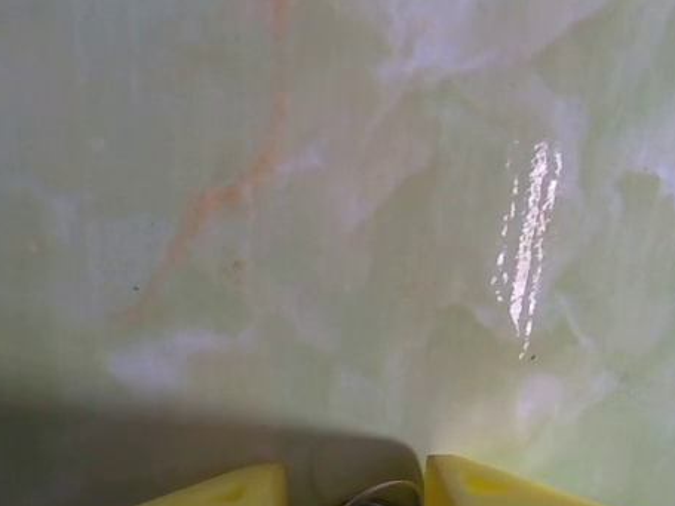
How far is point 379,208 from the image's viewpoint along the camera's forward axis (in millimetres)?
80

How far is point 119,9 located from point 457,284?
0.058 m

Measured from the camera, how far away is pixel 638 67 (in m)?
0.077

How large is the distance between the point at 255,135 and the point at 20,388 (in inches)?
2.02

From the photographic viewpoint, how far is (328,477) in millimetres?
92

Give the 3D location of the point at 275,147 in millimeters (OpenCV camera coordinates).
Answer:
(-8, -14, 77)

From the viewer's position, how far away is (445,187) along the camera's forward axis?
3.15 inches

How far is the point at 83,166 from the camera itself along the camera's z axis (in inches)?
3.03

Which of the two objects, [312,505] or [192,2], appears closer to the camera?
[192,2]

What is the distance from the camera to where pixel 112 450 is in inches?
3.49

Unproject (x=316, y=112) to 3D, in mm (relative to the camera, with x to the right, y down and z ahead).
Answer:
(-3, -19, 76)

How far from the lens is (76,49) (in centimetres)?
7.3

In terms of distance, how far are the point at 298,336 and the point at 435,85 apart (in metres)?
0.040

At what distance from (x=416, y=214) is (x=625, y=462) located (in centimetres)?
5.6

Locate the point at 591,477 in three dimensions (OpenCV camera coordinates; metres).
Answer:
(0.042, 0.037, 0.094)

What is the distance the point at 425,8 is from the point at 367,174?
2.2 cm

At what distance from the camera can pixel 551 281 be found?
8.4cm

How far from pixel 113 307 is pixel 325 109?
0.134 ft

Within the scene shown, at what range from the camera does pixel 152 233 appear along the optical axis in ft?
0.262
